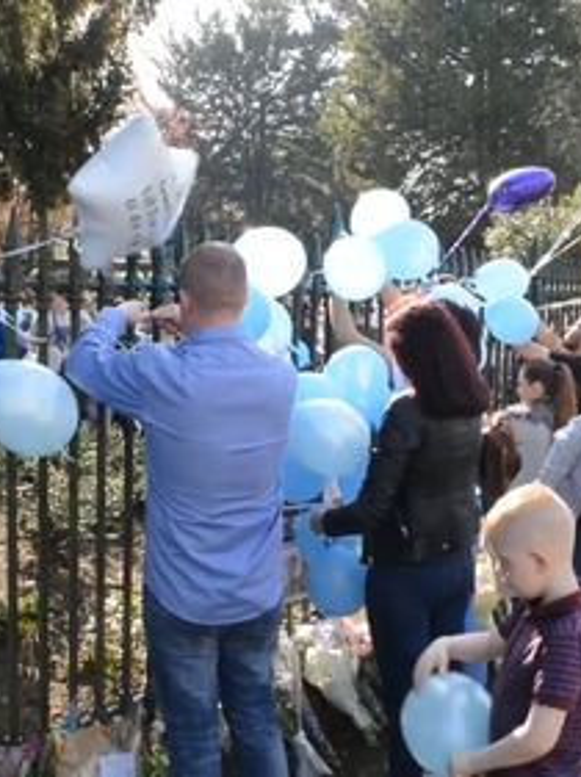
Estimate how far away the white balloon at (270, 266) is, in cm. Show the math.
Endpoints: (233, 246), (304, 246)
True size ≈ 23.0 cm
Size in pixels = 304 − 233 = 71 px
Focal length ≈ 1150 px
Distance from the camera = focal length × true size / size in pixels = 1150 × 23.0 / 71 = 372.5 cm
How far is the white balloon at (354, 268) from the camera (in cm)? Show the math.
Endpoints: (354, 235), (354, 301)
True size ≈ 22.8 cm
Size in pixels = 301 − 235 = 66 px
Distance from the camera = focal length × true size / size in pixels = 1150 × 22.8 / 66 = 397.3 cm
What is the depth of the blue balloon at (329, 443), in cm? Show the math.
Endpoints: (289, 438), (370, 438)
True size ≈ 24.1 cm
Size in pixels = 370 − 289 = 81 px
Distance from the camera = focal length × true size / size in pixels = 1150 × 24.1 / 81 = 342.2 cm
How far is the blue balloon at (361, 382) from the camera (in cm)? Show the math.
Endpoints: (336, 350), (387, 407)
True size ≈ 25.9 cm
Size in pixels = √((387 − 336)² + (407 − 350)²) = 76 px
Distance from the camera = focal length × true size / size in pixels = 1150 × 25.9 / 76 = 391.9 cm
